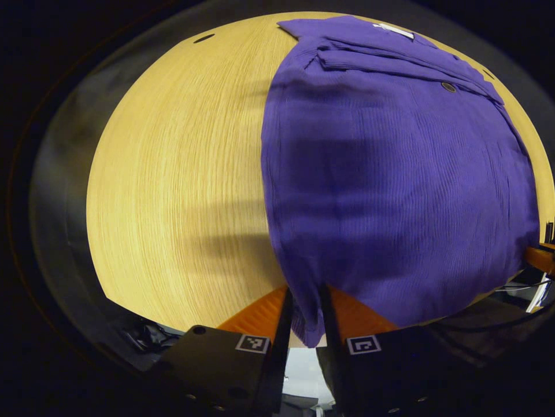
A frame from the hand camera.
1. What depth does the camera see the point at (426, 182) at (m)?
0.11 meters
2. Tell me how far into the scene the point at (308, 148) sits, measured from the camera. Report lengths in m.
0.13 meters
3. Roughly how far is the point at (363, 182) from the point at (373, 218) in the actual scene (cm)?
3 centimeters
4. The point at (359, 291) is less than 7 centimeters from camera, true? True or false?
false
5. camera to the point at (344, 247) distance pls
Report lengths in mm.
125 millimeters
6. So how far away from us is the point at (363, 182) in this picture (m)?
0.12 meters
